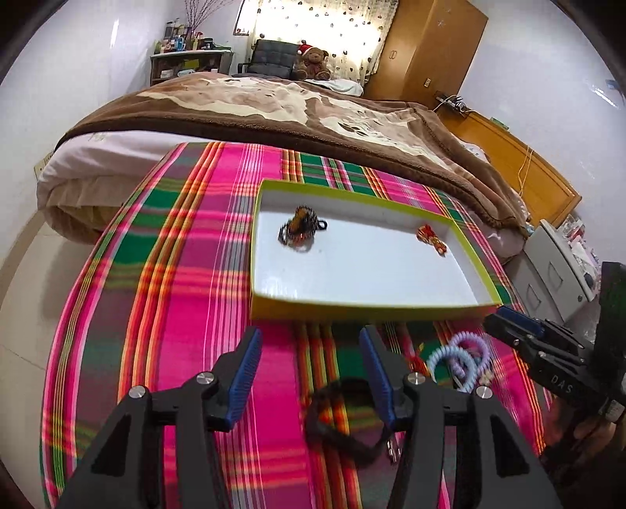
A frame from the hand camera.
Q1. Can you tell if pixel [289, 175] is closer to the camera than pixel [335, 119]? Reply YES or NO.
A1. YES

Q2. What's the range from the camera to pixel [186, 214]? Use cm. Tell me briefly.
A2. Looks like 22.2 cm.

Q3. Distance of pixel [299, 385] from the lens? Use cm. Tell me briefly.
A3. 15.0 cm or so.

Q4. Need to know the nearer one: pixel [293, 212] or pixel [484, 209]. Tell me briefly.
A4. Pixel [293, 212].

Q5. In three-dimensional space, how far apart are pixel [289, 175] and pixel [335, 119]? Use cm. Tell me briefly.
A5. Close to 70.5 cm.

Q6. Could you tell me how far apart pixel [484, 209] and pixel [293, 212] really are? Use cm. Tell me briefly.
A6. Just about 69.5 cm.

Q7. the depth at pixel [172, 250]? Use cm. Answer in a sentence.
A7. That's 18.9 cm.

